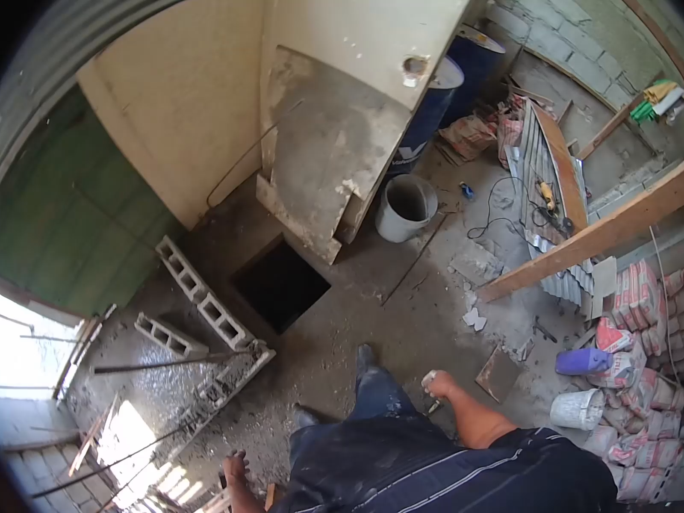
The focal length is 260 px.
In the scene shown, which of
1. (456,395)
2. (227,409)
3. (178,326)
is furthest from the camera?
(178,326)

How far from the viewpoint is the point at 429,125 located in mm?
1068

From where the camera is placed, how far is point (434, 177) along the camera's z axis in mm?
1782

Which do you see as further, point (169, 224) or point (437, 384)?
point (169, 224)

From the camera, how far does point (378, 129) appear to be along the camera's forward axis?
0.79 meters

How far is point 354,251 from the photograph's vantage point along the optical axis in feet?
4.91

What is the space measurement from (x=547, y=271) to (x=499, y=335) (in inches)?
26.04

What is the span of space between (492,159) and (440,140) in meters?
0.58

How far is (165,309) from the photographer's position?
1.26m

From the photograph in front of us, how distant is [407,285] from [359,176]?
74.8 centimetres

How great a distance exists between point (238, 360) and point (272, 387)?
297 mm

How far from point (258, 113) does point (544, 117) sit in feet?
7.61

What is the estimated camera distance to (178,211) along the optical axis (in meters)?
1.25

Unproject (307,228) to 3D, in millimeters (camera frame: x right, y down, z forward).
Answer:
(-180, -148, 1376)

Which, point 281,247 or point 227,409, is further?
point 281,247

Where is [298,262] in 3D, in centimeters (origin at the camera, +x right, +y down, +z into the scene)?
(-24.5, 3.4, 147.1)

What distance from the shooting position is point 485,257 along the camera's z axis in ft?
4.44

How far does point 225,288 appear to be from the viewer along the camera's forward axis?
1.37 m

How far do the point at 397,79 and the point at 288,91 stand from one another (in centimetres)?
47.8

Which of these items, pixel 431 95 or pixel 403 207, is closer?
pixel 431 95

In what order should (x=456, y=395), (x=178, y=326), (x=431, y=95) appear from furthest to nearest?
(x=178, y=326) → (x=431, y=95) → (x=456, y=395)

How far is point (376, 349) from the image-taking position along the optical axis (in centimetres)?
131.2

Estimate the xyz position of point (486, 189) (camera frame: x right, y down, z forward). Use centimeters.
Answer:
(102.6, -48.9, 164.5)
